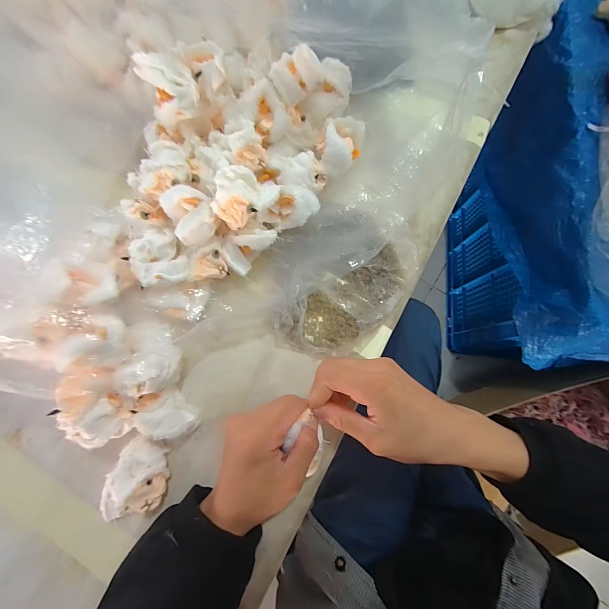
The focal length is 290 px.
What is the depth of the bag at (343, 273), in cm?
32.1
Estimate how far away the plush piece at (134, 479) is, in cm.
28.1
